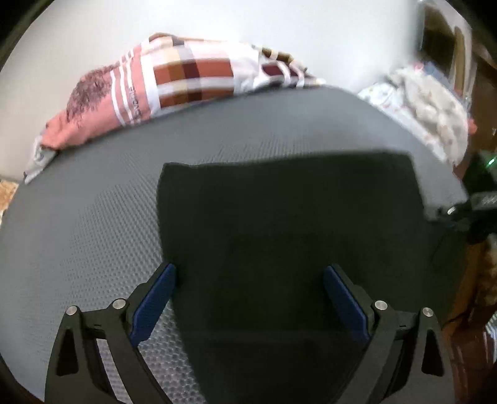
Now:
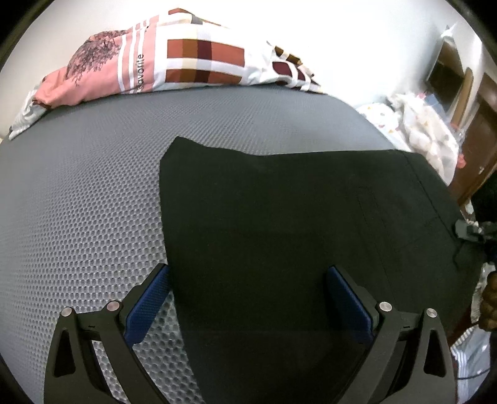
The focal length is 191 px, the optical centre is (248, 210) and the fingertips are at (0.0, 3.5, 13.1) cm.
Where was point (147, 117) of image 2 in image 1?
[149, 146]
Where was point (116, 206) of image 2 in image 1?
[125, 235]
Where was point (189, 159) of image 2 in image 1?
[180, 180]
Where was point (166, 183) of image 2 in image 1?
[163, 207]
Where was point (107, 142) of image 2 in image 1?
[114, 175]
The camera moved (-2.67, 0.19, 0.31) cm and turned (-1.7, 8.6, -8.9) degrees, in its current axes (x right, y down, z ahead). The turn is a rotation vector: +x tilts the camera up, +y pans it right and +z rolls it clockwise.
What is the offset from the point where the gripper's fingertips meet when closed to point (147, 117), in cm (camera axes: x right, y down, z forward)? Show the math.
Same point in image 1: (149, 146)
Lens distortion: too large to triangulate
Depth by eye: about 23.6 cm
Right of the camera: about -15.5 cm
Down from the camera: about -14.3 cm
Offset = (right, down, depth) - fingertips = (-15.5, -14.3, 23.6) - (0.0, 3.5, 13.1) = (-15.5, -17.8, 10.5) cm
Between the fingers? no
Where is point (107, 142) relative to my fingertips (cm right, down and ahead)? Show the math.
Same point in image 1: (114, 175)
Lens distortion: too large to triangulate
Depth by eye: about 18.8 cm
Right of the camera: about -18.6 cm
Down from the camera: about -8.9 cm
Offset = (right, down, depth) - fingertips = (-18.6, -8.9, 18.8) - (0.0, 3.5, 13.1) = (-18.6, -12.4, 5.7) cm
Between the fingers? no
